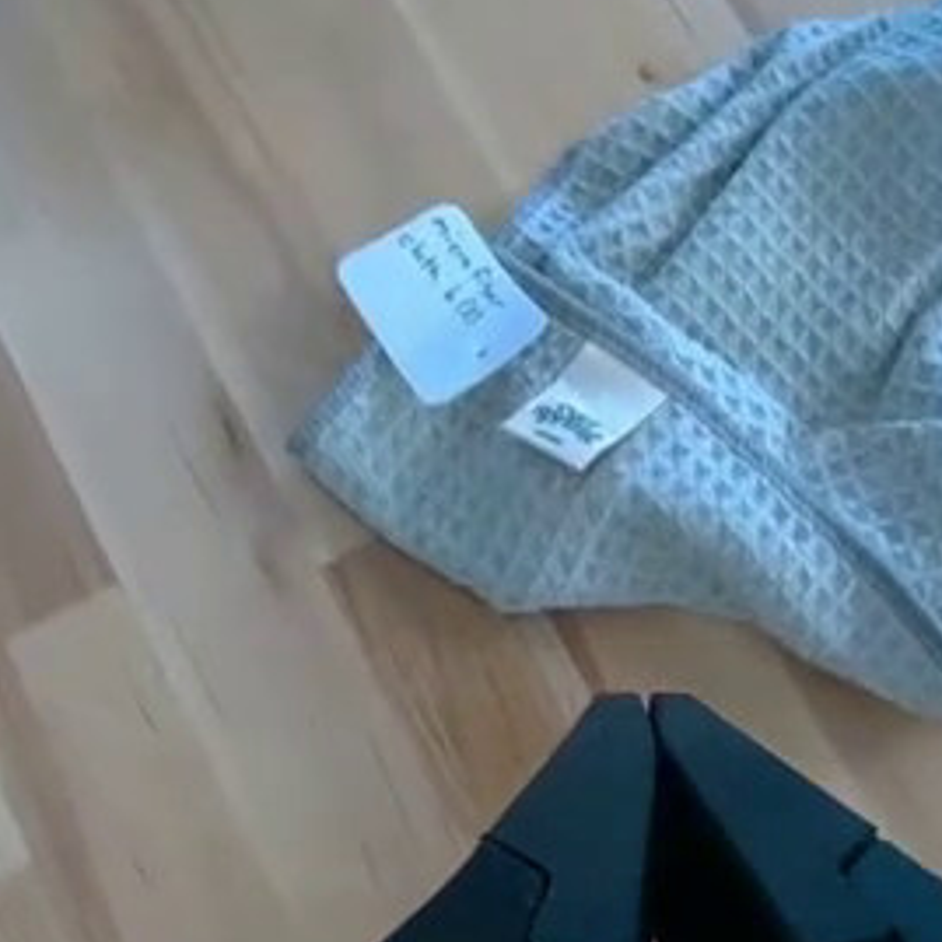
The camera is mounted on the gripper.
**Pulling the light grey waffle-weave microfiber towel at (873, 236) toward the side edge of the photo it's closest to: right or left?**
right

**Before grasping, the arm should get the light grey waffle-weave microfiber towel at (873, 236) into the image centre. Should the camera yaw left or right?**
right

